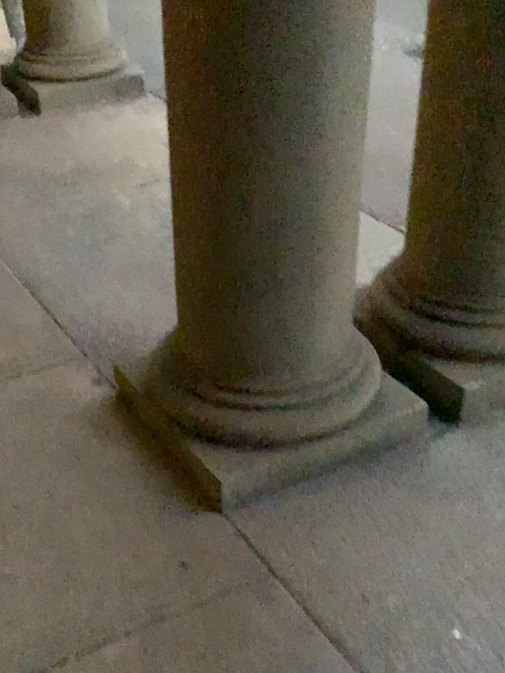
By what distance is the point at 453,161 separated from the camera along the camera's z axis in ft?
7.58

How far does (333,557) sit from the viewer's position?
6.45 feet

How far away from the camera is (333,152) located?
1.96 m

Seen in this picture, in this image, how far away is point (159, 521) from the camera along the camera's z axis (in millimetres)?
2055

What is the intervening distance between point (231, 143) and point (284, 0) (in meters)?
0.28

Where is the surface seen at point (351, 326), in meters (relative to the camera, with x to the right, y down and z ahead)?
(0.24, -0.03, 2.36)

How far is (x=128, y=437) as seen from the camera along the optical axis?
91.3 inches

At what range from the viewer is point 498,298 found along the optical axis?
7.96 ft

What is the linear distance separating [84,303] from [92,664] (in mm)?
1423

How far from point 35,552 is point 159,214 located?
1.76 meters

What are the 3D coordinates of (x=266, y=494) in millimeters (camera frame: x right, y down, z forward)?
(33, 358, 2128)

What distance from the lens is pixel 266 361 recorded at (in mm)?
2108

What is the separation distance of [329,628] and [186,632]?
0.27 m

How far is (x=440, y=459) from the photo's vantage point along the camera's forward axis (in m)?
2.27

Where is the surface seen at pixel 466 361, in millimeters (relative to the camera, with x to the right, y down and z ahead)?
(540, 65, 2437)

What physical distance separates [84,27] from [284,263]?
303 cm

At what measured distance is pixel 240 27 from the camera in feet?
5.76
